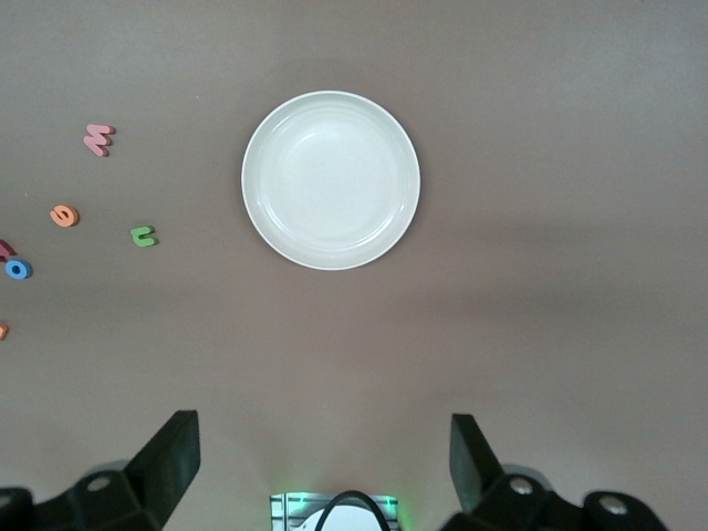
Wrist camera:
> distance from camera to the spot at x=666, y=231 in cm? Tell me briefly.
Around 52.0 cm.
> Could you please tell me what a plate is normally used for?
It is normally used for serving or holding food.
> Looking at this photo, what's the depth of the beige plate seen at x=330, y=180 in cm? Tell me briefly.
49.5 cm from the camera.
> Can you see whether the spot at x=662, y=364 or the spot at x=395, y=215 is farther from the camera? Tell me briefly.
The spot at x=662, y=364, by depth.
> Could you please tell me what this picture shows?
It shows a round white plate and several small colourful letter-shaped pieces on a plain greyish-brown surface, with dark gripper parts at the bottom edge.
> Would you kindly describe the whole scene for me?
A shiny white plate rests on a smooth greyish-brown surface, with a few colourful letter-shaped pieces scattered to its left. Two black gripper fingers reach in from the bottom corners. Between them, at the bottom edge, there is a pale object with a dark curved strip and some green light.
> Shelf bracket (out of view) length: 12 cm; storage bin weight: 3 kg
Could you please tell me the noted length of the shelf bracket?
12 cm
